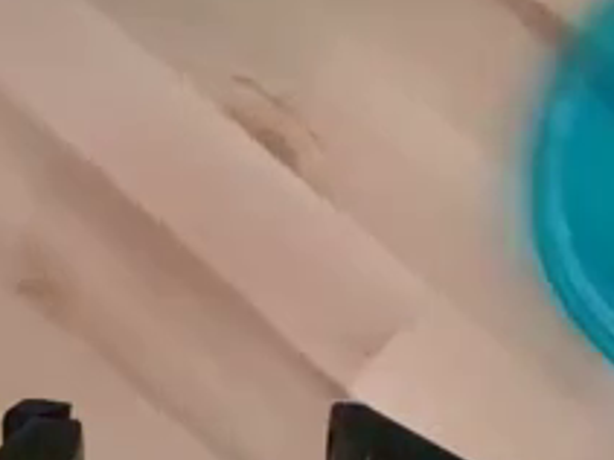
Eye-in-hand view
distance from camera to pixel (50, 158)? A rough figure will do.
0.33 m

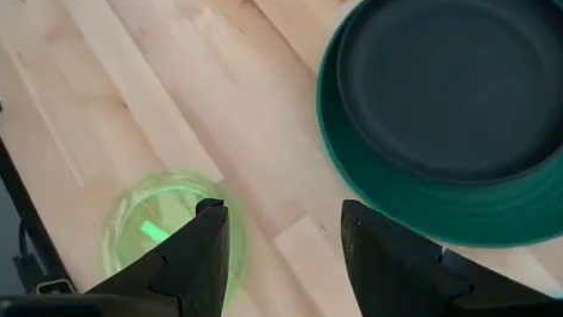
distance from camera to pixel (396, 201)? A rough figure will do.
0.33 m

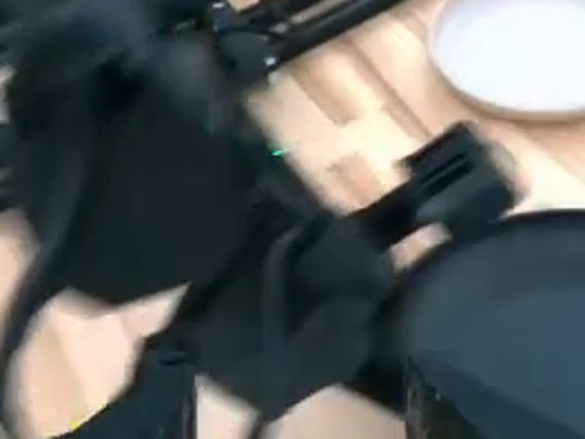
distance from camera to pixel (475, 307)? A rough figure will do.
0.35 m

